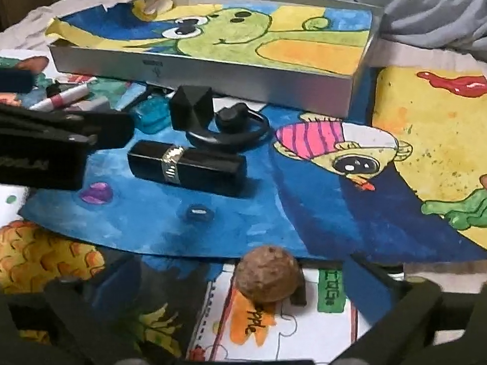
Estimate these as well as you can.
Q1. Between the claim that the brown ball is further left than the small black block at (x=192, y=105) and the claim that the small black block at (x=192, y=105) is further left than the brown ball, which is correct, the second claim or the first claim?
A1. the second claim

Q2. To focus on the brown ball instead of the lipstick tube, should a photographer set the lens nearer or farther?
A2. nearer

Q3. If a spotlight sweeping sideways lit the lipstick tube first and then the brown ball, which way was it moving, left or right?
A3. right

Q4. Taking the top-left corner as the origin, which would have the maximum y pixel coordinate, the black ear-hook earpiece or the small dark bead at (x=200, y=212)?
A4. the small dark bead

